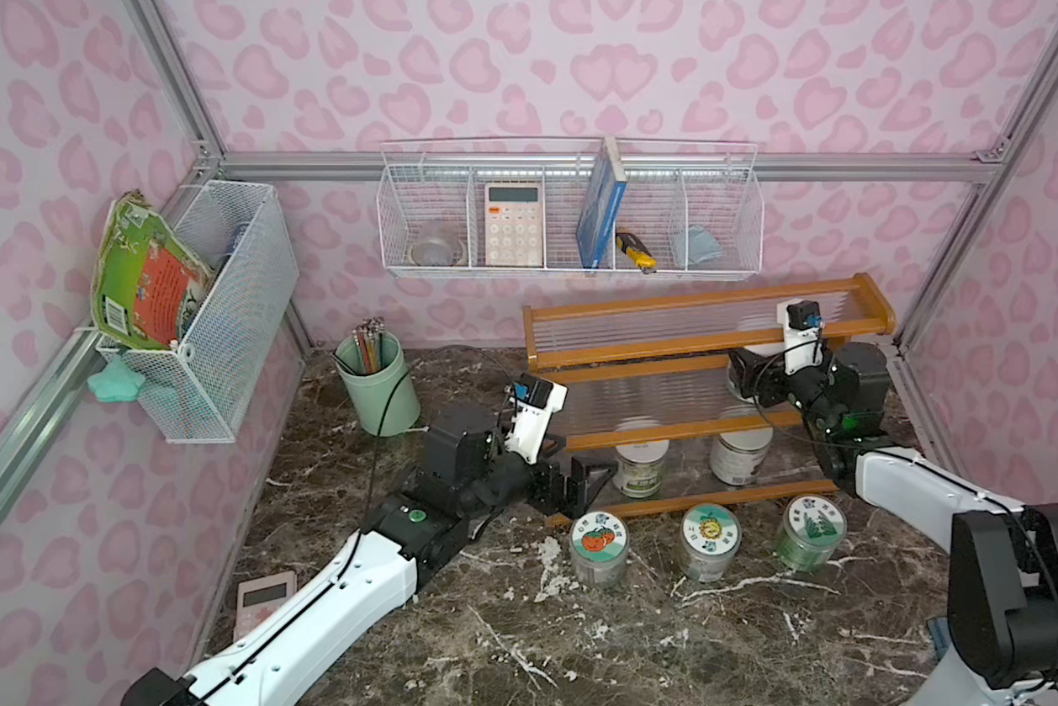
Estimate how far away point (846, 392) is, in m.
0.725
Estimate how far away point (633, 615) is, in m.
0.891
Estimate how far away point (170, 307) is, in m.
0.791
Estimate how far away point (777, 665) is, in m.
0.849
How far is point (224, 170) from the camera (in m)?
0.949
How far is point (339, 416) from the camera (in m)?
1.133
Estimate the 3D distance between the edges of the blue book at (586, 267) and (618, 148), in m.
0.181
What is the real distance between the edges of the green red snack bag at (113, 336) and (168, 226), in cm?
16.8
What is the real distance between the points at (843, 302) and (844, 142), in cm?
25.0
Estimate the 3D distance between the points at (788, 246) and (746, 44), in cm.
35.6
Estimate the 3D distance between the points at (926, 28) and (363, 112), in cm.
79.3
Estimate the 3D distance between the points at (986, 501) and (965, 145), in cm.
68.9
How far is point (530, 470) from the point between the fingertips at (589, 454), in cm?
10.9
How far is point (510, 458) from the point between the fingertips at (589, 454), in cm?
12.1
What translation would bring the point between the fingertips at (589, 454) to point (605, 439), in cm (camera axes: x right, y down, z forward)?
2.4, -1.0, 11.8
